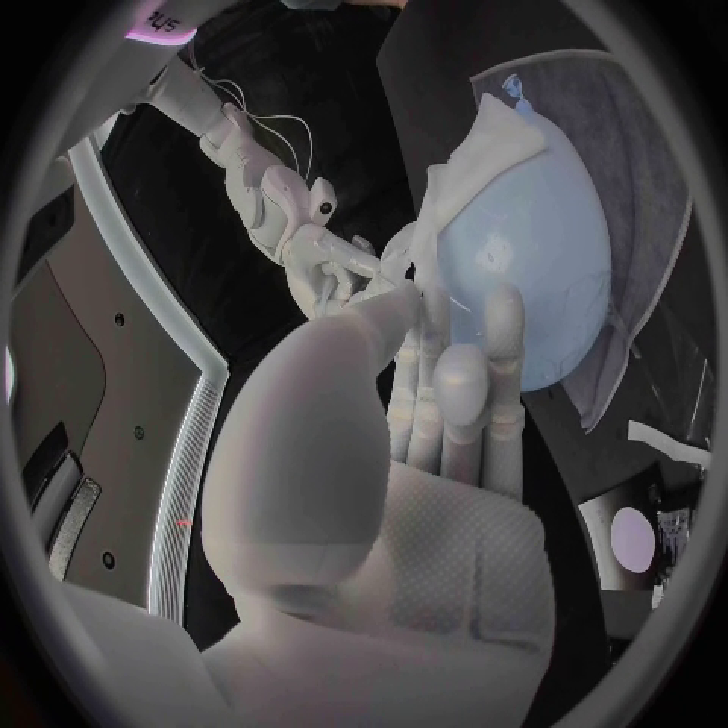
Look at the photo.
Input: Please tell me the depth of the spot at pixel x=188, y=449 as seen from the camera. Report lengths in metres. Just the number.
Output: 1.058
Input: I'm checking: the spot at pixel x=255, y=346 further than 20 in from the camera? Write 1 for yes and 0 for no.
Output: 1
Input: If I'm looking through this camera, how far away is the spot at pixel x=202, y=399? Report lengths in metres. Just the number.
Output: 1.248
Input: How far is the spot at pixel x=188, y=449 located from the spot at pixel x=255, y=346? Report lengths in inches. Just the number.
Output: 30.6
